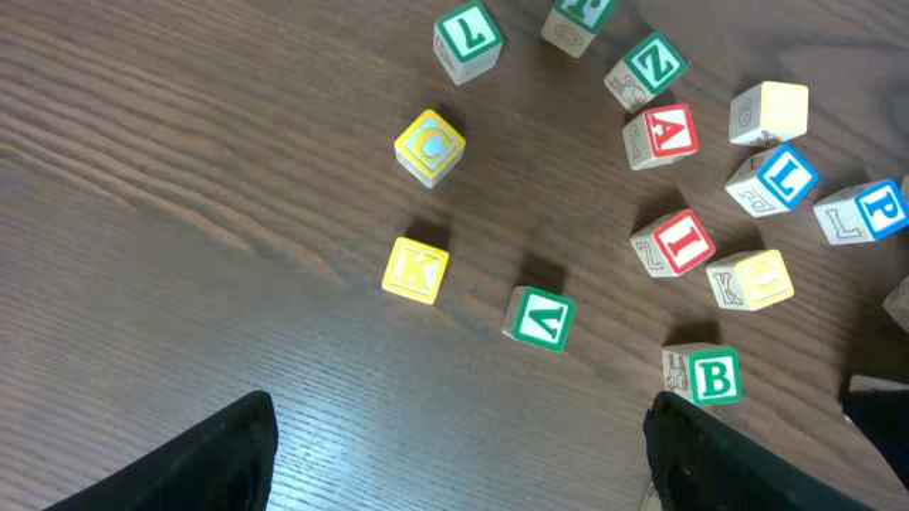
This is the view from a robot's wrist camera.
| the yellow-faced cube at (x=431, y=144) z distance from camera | 257 millimeters |
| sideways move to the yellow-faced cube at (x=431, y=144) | Left: 15 millimeters |
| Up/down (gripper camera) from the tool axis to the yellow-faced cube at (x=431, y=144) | Up |
